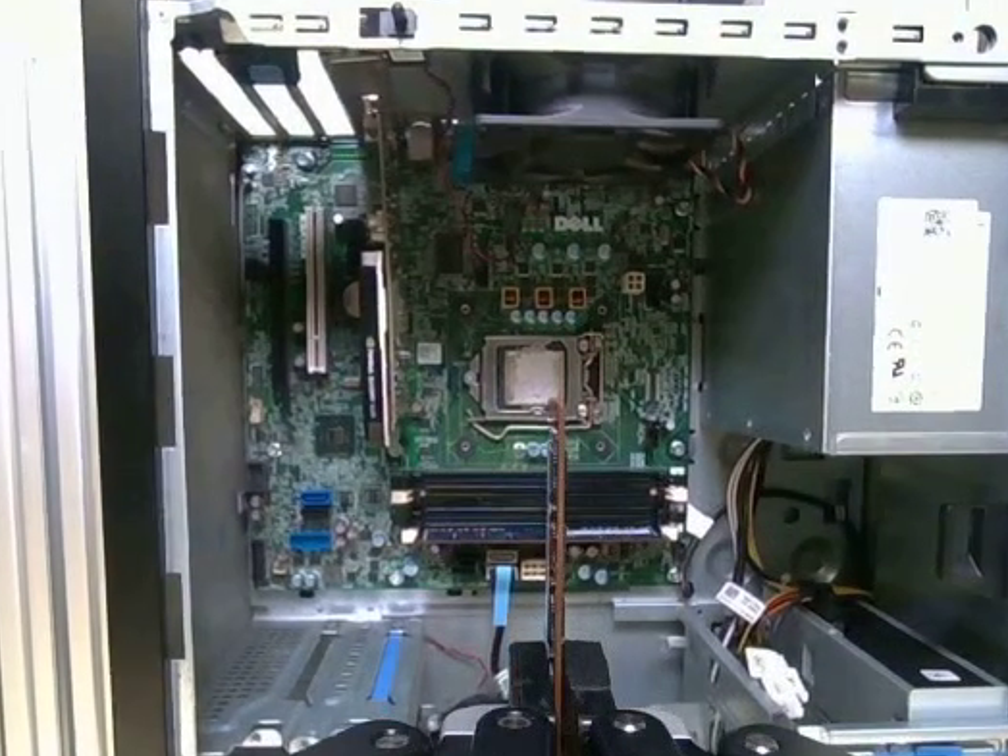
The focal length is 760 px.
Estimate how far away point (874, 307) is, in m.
0.281
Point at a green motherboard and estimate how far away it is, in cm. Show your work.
Pixel: (540, 292)
Opposite edges: (247, 367), (689, 367)
Span in the image = 689 - 247 = 442 px
Actual span ≈ 24.1 cm
Depth = focal length · actual span / span in the image = 760 · 24.1 / 442 = 41.4 cm
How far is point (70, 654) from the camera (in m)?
0.438
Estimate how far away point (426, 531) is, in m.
0.410
